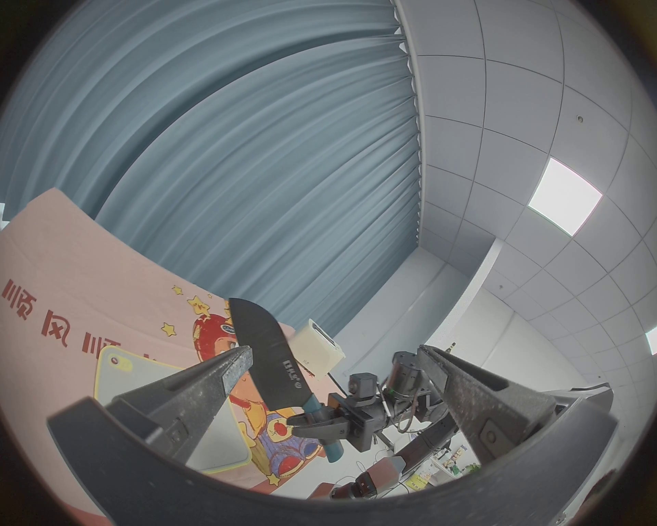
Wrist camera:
<question>How far is it from the point at (x=263, y=125) over to the point at (x=274, y=205)?
Options: 0.49 m | 1.53 m | 0.87 m | 2.71 m</question>
<answer>0.49 m</answer>
<question>I'd like to know the distance between the point at (x=298, y=141) and the point at (x=484, y=200).
Options: 2.01 m | 3.42 m | 5.84 m | 9.95 m</question>
<answer>2.01 m</answer>
<question>Please compute the straight-line distance between the point at (x=424, y=283) and the point at (x=417, y=240).
Options: 0.84 m | 1.31 m | 2.03 m</question>
<answer>0.84 m</answer>
<question>distance camera the point at (x=370, y=285)
Options: 2.82 m | 4.61 m | 1.73 m | 7.52 m</question>
<answer>2.82 m</answer>
